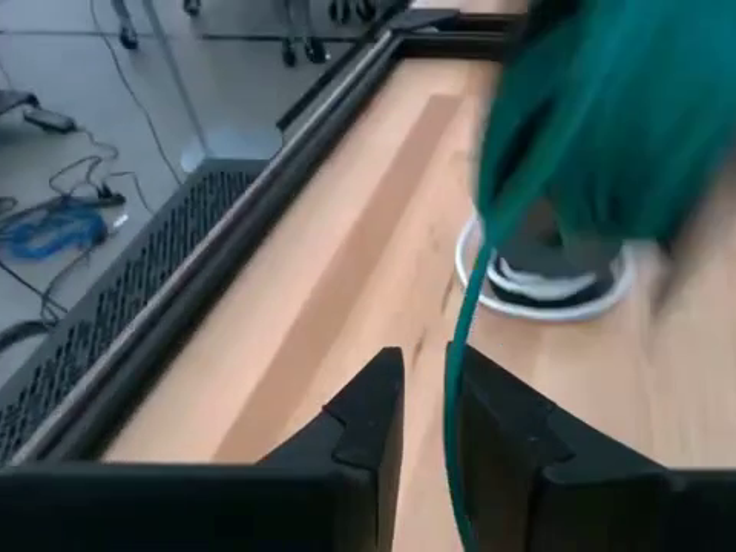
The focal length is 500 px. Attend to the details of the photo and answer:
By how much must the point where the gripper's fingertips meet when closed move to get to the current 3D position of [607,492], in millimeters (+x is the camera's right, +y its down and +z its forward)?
(8, 0, -65)

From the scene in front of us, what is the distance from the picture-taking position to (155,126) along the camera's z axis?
7.046ft

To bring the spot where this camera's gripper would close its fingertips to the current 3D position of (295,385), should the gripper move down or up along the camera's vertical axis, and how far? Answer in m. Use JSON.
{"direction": "down", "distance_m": 0.034}

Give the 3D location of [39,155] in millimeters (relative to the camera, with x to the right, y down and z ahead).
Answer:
(-1366, -501, 2100)

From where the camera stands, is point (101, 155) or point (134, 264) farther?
point (101, 155)

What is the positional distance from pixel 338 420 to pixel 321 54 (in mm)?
2607

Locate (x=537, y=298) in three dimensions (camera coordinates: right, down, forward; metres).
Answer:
(0.087, 0.011, 0.252)

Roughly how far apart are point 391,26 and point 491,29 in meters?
0.102

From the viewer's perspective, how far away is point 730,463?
7.55 inches

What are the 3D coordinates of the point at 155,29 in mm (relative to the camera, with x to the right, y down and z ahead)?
(-676, -785, 1602)

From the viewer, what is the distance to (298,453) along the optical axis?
0.060 meters

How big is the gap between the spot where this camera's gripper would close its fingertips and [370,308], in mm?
168

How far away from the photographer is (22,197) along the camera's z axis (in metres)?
1.890

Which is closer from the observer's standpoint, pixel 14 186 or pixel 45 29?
pixel 14 186

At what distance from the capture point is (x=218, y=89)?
233.9 cm

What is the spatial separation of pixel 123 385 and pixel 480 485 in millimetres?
211

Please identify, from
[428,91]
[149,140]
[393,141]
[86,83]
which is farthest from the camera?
[86,83]

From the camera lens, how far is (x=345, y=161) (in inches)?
15.11

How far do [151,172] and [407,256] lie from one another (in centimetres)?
182.8

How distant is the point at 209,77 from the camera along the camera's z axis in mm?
2455

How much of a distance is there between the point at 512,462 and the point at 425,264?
0.232 metres

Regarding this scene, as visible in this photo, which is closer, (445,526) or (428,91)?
(445,526)

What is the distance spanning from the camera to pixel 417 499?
0.201m

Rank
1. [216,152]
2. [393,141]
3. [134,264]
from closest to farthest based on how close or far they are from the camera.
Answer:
[393,141] < [134,264] < [216,152]

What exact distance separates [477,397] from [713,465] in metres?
0.176

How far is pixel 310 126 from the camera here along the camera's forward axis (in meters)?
0.393

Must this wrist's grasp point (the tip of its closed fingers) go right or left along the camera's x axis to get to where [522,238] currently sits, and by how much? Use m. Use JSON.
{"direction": "right", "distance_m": 0.064}
